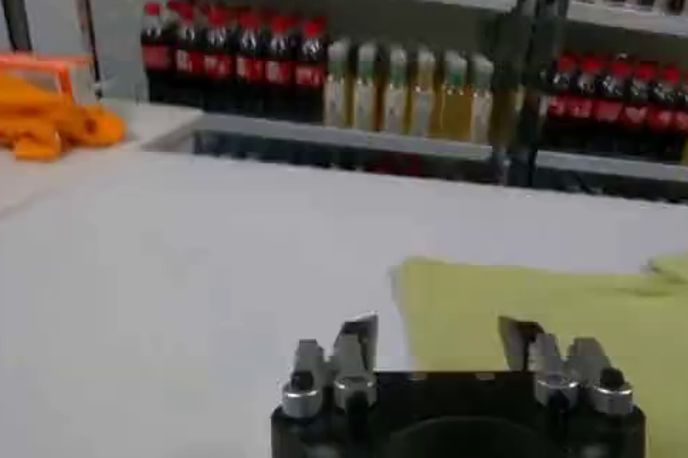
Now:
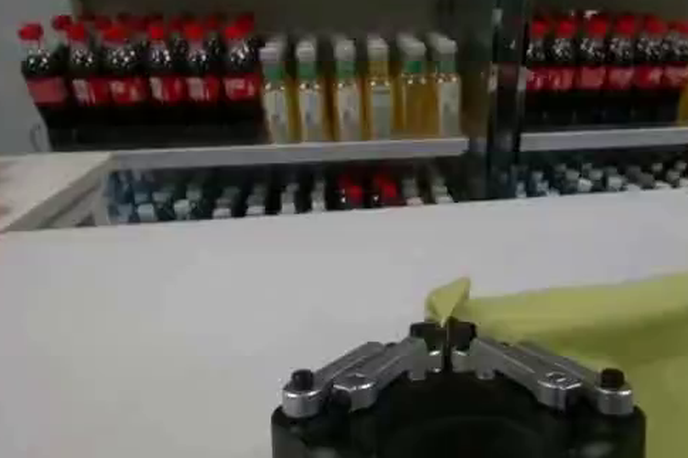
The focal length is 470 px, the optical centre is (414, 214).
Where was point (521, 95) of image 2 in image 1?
[542, 117]
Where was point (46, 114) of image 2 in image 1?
[150, 76]
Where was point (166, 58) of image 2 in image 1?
[253, 43]
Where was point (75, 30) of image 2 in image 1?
[186, 11]
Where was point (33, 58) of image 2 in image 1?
[150, 29]
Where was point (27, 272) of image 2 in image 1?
[161, 174]
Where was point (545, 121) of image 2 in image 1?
[561, 143]
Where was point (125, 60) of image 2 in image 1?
[220, 40]
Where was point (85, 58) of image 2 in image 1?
[190, 34]
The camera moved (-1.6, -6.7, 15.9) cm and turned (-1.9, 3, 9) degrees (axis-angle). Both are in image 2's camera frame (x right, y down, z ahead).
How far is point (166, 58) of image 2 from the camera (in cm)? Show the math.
In image 1: (253, 43)
Lens distortion: small
Without the rotation = (253, 43) rotated by (1.9, -3, -9) degrees = (196, 52)
Disparity in x = 196 - 166 = 30 px
Pixels from centre = 196 - 414 = -218 px
Depth = (focal length × move right - pixels from centre × move ahead) / disparity = (470 × (-1.6) - (-218) × 15.9) / 30 = (-752 - (-3466.2)) / 30 = 2714.2 / 30 = 90.5 cm
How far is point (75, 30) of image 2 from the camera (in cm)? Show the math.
In image 1: (186, 11)
Lens distortion: small
Without the rotation = (186, 11) rotated by (1.9, -3, -9) degrees = (119, 28)
Disparity in x = 119 - 75 = 44 px
Pixels from centre = 119 - 414 = -295 px
Depth = (focal length × move right - pixels from centre × move ahead) / disparity = (470 × (-1.6) - (-295) × 15.9) / 44 = (-752 - (-4690.5)) / 44 = 3938.5 / 44 = 89.5 cm
